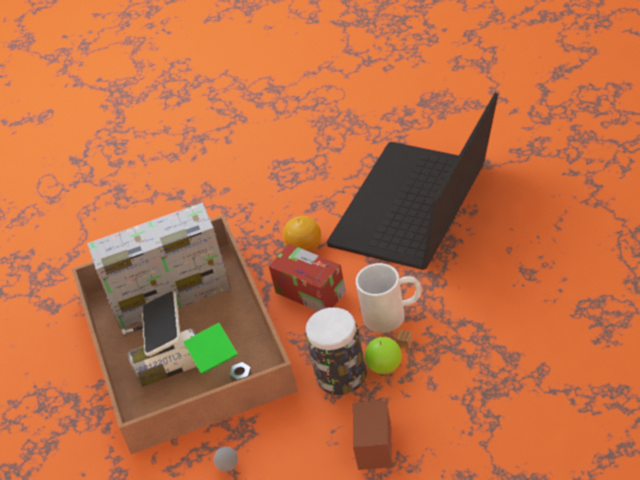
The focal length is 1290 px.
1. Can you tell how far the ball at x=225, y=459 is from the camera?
About 208 centimetres from the camera.
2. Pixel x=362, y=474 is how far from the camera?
Its depth is about 206 centimetres.
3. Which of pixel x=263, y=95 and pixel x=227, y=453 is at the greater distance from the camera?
pixel x=263, y=95
